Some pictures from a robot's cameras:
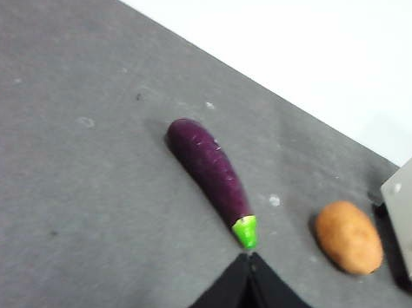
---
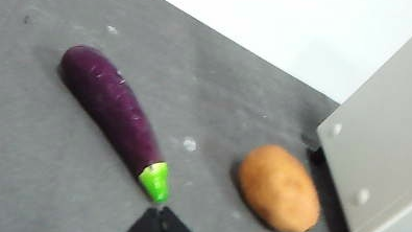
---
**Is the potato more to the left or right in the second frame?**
right

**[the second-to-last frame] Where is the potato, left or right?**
right

